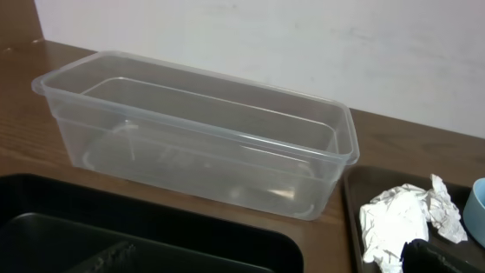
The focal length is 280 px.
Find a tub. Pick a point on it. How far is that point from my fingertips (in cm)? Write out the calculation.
Where the fingertips would meet: at (266, 256), depth: about 9.5 cm
Tub: at (198, 138), depth: about 26.1 cm
Forward = object depth - fingertip depth = 26.1 - 9.5 = 16.6 cm
Right of the fingertips: about -6.5 cm
Down from the fingertips: about -5.1 cm
Distance = sqrt(forward^2 + right^2 + down^2) = sqrt(16.6^2 + (-6.5)^2 + (-5.1)^2) = 18.5 cm
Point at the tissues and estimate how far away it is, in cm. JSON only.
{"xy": [397, 221], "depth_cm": 29.5}
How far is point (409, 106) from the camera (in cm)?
56.7
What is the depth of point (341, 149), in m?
0.30
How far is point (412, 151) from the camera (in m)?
0.49
